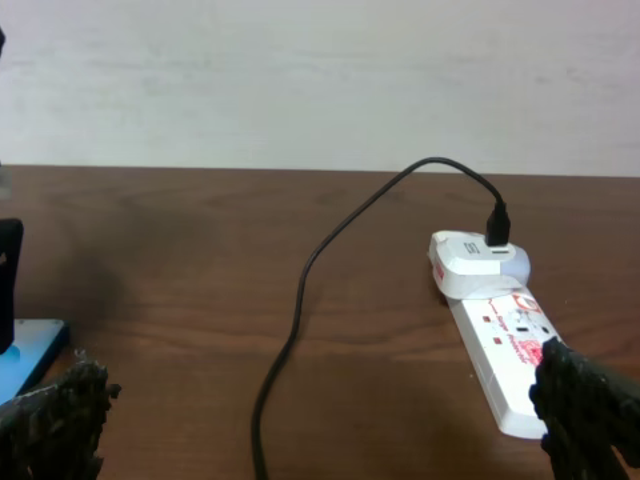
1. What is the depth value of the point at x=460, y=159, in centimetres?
60.6
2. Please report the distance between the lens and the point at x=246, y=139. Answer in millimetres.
592
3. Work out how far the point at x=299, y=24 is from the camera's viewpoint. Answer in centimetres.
51.5
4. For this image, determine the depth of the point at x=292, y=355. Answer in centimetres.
32.4
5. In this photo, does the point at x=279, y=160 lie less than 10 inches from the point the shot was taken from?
No.
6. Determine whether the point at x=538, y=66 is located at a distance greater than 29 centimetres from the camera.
Yes.
